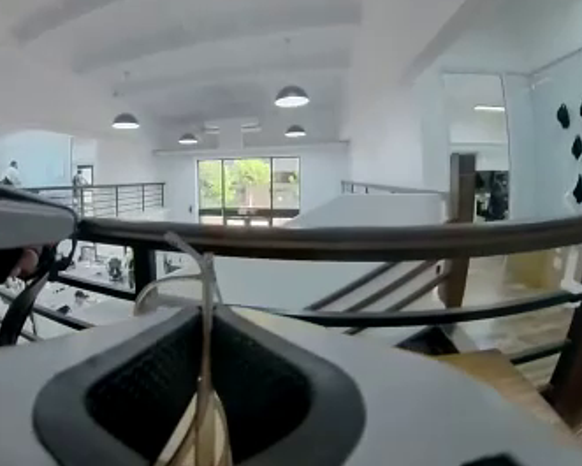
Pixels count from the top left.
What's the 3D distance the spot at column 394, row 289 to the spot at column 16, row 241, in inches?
87.6
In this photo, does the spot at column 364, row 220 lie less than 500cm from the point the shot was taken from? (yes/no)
yes
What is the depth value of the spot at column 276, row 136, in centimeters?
582.9
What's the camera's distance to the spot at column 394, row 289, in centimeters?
208.2
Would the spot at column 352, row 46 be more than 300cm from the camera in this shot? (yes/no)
yes
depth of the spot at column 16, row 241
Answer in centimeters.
11.4
